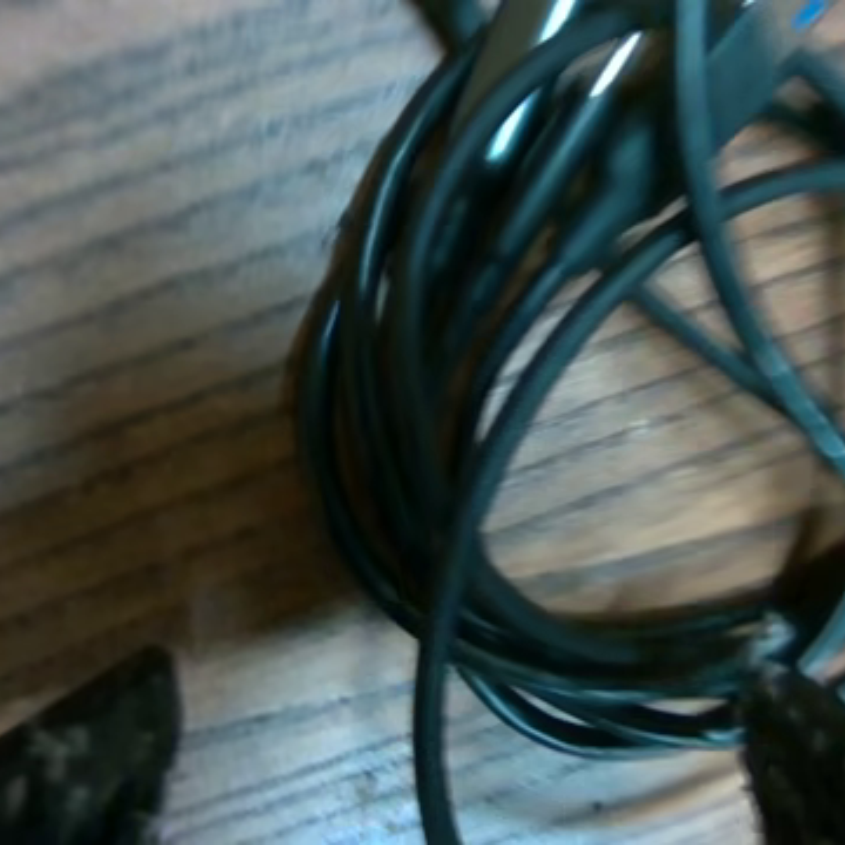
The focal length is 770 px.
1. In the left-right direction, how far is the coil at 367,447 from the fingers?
left by 1.4 cm
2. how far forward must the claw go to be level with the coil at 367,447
2.1 cm
